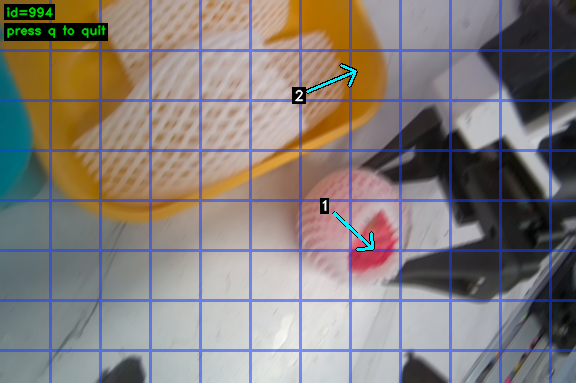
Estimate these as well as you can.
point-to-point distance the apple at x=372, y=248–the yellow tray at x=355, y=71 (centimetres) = 14.7
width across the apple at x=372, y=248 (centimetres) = 2.5
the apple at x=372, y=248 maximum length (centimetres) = 4.1
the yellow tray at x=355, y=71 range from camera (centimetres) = 23.2
